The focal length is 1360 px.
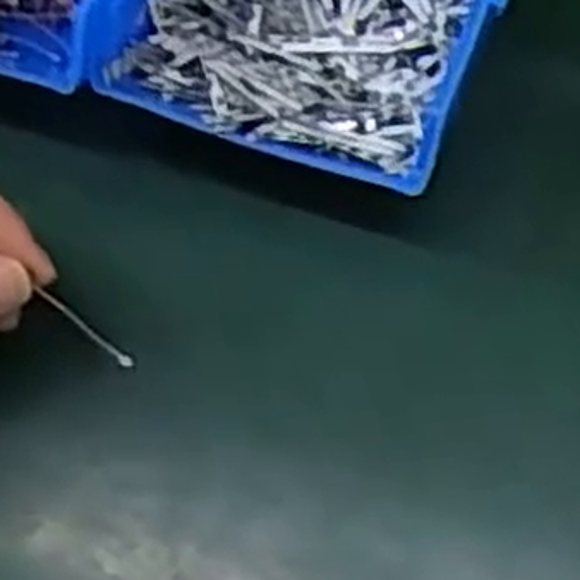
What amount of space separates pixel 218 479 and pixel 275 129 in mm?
125

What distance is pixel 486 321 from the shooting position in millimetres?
477

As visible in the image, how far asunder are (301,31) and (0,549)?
0.212 meters

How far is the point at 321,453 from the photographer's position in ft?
1.582

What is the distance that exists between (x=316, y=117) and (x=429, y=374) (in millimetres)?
99

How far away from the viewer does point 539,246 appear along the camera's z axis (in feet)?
1.553

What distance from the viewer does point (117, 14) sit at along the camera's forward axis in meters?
0.486

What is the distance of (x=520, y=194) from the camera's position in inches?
18.74

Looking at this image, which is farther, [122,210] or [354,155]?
[122,210]

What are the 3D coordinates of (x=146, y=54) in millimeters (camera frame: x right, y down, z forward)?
(-52, -86, 494)

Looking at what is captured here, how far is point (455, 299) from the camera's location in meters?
0.481

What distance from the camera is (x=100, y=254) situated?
51.3 centimetres

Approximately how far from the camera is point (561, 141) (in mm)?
469

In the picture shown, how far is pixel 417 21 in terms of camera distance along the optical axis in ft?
1.606

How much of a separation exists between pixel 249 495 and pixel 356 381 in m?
0.055

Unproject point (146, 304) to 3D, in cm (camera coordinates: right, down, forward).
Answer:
(-5.3, 0.5, 50.8)

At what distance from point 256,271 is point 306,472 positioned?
7.6 cm

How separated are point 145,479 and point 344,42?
172 mm

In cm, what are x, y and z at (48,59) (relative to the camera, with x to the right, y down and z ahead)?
(-9.3, -8.9, 52.3)
